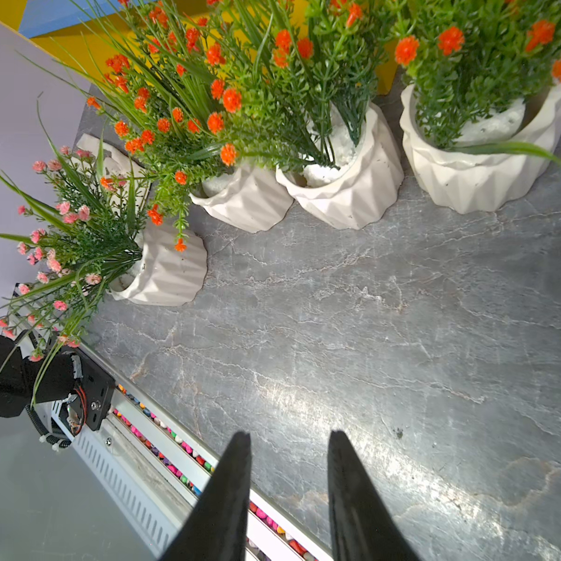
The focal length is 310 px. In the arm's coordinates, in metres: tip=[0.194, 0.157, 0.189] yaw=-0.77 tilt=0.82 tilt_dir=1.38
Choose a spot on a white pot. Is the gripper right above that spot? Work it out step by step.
White pot: at (350, 203)
Going straight down, the gripper lands at: (403, 385)
Error right in the image: about -0.019 m
Error up in the image: about 0.124 m
Image right, in the arm's axes = (cos(yaw), sin(yaw)) = (cos(-0.77), sin(-0.77)) = (0.718, -0.696)
Image up, in the arm's axes = (-sin(yaw), cos(yaw)) = (0.696, 0.718)
Move = error right * image right + error up * image up = -0.019 * (0.718, -0.696) + 0.124 * (0.696, 0.718) = (0.073, 0.102) m
Target = tip + move = (0.194, 0.157) + (0.073, 0.102) = (0.267, 0.259) m
Length of the move = sqrt(0.073^2 + 0.102^2) = 0.125 m
Lined up (within 0.02 m)? 0.125 >= 0.02, so no
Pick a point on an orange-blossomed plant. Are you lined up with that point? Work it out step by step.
Orange-blossomed plant: at (291, 73)
Going straight down, the gripper lands at: (403, 385)
Error right in the image: about -0.015 m
Error up in the image: about 0.152 m
Image right, in the arm's axes = (cos(yaw), sin(yaw)) = (cos(-0.77), sin(-0.77)) = (0.718, -0.696)
Image up, in the arm's axes = (-sin(yaw), cos(yaw)) = (0.696, 0.718)
Move = error right * image right + error up * image up = -0.015 * (0.718, -0.696) + 0.152 * (0.696, 0.718) = (0.095, 0.120) m
Target = tip + move = (0.194, 0.157) + (0.095, 0.120) = (0.289, 0.277) m
Length of the move = sqrt(0.095^2 + 0.120^2) = 0.153 m
Lined up (within 0.02 m)? 0.153 >= 0.02, so no
